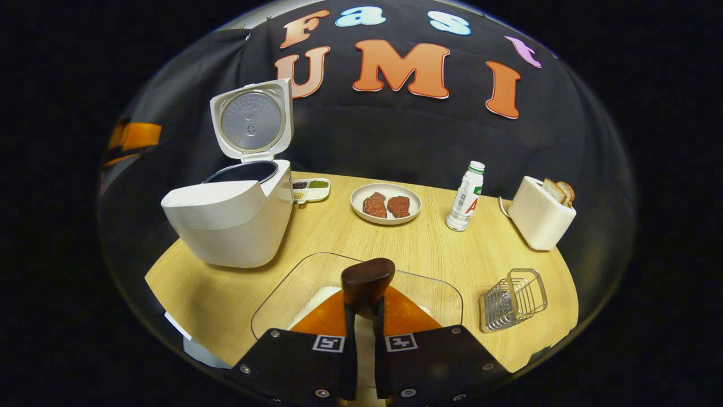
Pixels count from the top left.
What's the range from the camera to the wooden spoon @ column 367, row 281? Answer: 8.5cm
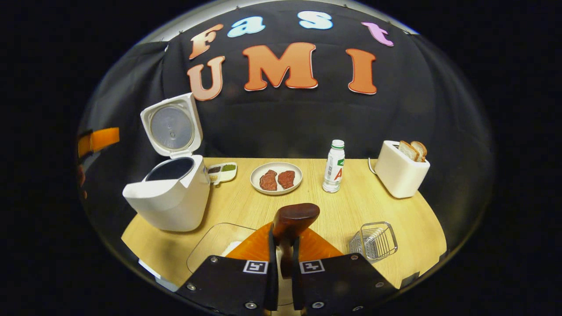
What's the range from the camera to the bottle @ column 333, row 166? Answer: 40.7cm
